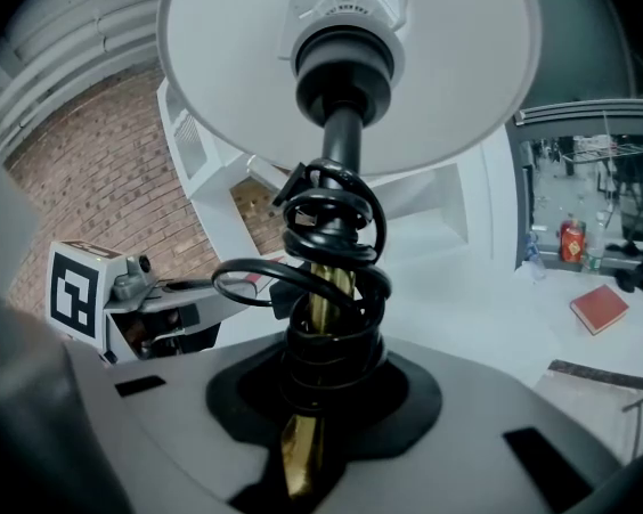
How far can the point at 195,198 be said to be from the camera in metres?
0.667

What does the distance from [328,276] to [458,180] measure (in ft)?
1.570

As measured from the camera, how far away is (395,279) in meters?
0.439

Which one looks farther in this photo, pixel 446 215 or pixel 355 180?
pixel 446 215

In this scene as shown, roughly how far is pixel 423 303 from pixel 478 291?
0.402ft

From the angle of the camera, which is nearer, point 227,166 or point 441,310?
point 441,310

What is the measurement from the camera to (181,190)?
810 mm

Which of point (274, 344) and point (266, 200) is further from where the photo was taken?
point (266, 200)

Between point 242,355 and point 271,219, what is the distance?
1.098 m

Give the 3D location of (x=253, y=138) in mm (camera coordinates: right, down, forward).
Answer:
(-56, -95, 118)

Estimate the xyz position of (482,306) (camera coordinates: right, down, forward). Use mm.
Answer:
(307, 99, 250)

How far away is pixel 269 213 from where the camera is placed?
1.077 metres

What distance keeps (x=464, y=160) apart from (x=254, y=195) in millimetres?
1058

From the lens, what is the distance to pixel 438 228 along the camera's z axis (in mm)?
559

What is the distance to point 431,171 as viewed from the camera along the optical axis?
576 mm

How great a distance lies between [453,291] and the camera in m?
0.318

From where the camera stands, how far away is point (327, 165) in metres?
0.072
